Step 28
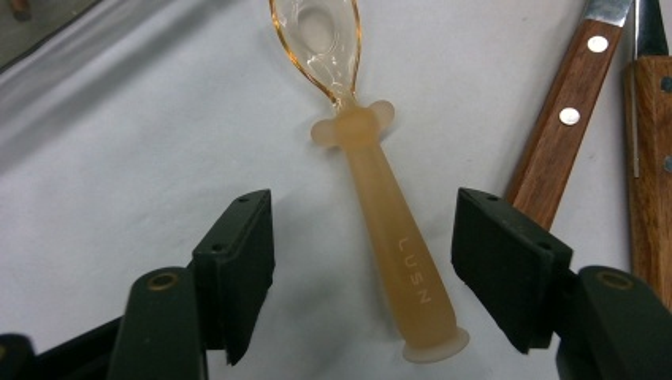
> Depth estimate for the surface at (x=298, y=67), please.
Close to 11.5 cm.
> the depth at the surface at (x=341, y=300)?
Its depth is about 11.4 cm.
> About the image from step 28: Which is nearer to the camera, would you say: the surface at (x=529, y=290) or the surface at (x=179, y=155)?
The surface at (x=529, y=290), by the look of it.
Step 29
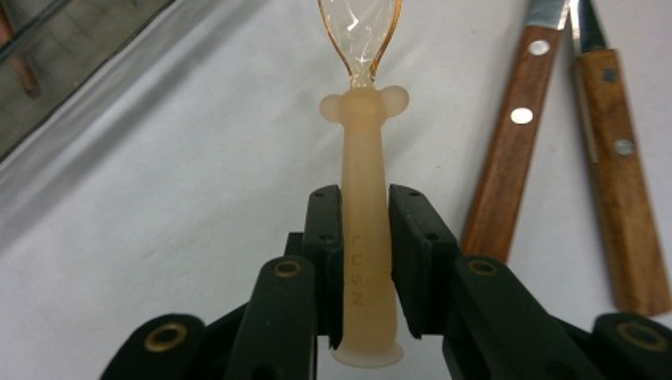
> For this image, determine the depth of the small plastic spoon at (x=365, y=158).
I'd estimate 9.0 cm.
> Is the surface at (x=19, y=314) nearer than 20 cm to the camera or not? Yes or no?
Yes
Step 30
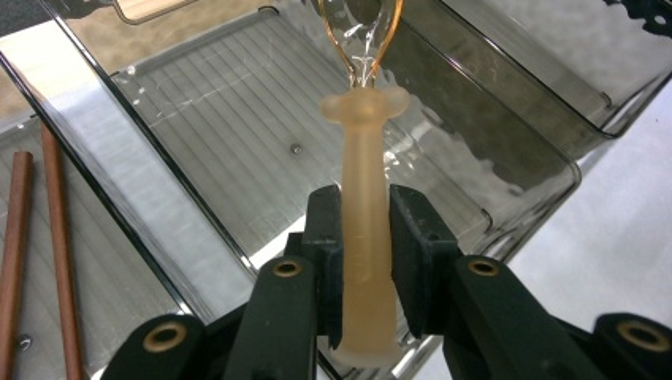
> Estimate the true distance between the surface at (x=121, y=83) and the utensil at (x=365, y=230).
That's roughly 24.0 cm.
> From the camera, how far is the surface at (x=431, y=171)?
I'd estimate 24.8 cm.
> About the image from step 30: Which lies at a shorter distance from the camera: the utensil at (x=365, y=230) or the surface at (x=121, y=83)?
That would be the utensil at (x=365, y=230).
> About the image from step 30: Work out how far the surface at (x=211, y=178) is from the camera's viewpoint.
About 22.1 cm from the camera.
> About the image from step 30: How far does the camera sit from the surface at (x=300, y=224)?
Its depth is about 21.6 cm.
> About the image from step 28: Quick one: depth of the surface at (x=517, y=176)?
I'd say 11.6 cm.
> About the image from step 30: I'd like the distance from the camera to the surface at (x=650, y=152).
I'd estimate 28.6 cm.
